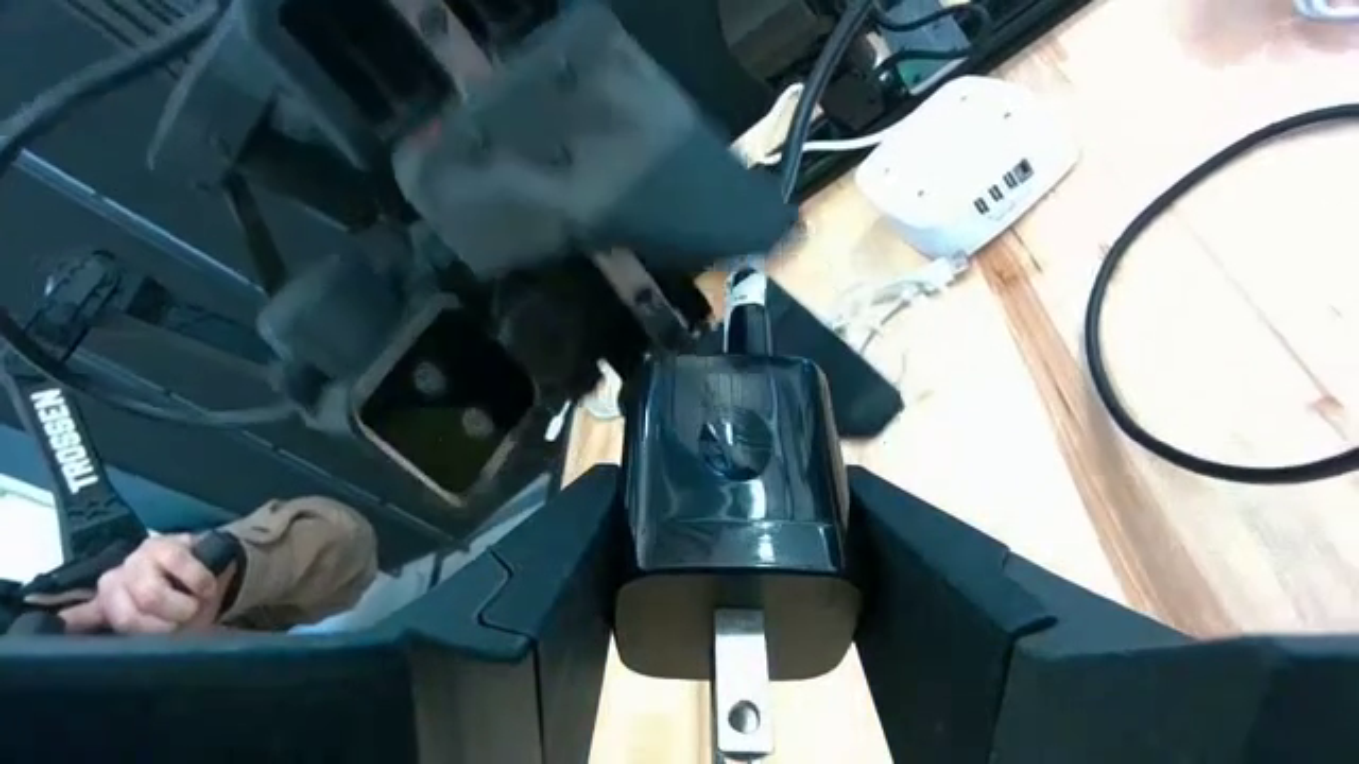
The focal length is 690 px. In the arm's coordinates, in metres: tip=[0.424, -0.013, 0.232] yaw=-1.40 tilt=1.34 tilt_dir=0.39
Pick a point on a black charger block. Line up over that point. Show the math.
Black charger block: pixel (733, 455)
Where the gripper would land: (741, 496)
Offset right in the picture ≈ 0.010 m
Offset up in the picture ≈ -0.010 m (measured parallel to the ground, though from here the point appears above the landing spot)
Picture right, in the arm's axes = (cos(yaw), sin(yaw)) = (cos(-1.40), sin(-1.40)) = (0.170, -0.985)
Picture up, in the arm's axes = (-sin(yaw), cos(yaw)) = (0.985, 0.170)
Move = offset right × picture right + offset up × picture up = 0.010 × (0.170, -0.985) + (-0.010) × (0.985, 0.170) = (-0.008, -0.012) m
Target = tip + move = (0.424, -0.013) + (-0.008, -0.012) = (0.416, -0.025) m
Distance to move = √((-0.008)² + (-0.012)²) = 0.014 m
Already lined up (within 0.02 m)? 0.014 < 0.02, so yes
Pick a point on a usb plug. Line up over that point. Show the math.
Usb plug: pixel (748, 315)
Where the gripper would land: (741, 496)
Offset right in the picture ≈ 0.013 m
Offset up in the picture ≈ 0.025 m
Picture right, in the arm's axes = (cos(yaw), sin(yaw)) = (cos(-1.40), sin(-1.40)) = (0.170, -0.985)
Picture up, in the arm's axes = (-sin(yaw), cos(yaw)) = (0.985, 0.170)
Move = offset right × picture right + offset up × picture up = 0.013 × (0.170, -0.985) + 0.025 × (0.985, 0.170) = (0.027, -0.009) m
Target = tip + move = (0.424, -0.013) + (0.027, -0.009) = (0.451, -0.022) m
Distance to move = √(0.027² + (-0.009)²) = 0.028 m
Already lined up (within 0.02 m)? 0.028 ≥ 0.02, so no
